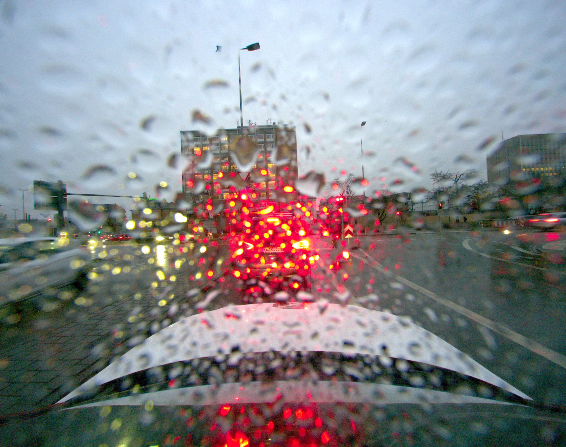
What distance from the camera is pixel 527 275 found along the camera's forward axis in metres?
5.60

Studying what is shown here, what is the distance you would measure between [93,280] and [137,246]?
186 ft

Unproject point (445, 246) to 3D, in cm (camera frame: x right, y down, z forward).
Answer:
(864, 129, 1153)

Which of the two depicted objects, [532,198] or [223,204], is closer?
[223,204]

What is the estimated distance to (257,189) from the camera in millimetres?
12892

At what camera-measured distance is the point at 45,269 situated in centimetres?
458

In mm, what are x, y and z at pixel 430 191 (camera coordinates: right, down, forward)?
(31098, -6563, 45990)

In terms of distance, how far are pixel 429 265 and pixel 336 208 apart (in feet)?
20.3

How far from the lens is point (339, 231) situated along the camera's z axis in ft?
40.5

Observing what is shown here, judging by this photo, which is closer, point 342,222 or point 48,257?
point 48,257

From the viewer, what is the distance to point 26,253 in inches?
166

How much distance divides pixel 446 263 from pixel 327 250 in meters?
6.09

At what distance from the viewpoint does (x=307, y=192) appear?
52.4 ft

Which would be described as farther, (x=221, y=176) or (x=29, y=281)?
(x=221, y=176)

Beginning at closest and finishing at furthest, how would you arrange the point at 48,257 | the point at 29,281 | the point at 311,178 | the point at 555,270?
the point at 29,281 → the point at 48,257 → the point at 555,270 → the point at 311,178

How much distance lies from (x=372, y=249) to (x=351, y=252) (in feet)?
7.54

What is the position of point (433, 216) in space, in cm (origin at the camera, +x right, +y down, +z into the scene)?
(3765, -145, 5420)

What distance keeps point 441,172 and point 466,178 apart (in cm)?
601

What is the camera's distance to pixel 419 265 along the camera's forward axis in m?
7.21

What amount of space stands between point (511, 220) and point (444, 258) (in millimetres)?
21652

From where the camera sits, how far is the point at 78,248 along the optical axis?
558cm

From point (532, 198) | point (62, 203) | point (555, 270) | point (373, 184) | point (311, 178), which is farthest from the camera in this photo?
point (532, 198)

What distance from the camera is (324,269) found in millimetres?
12410
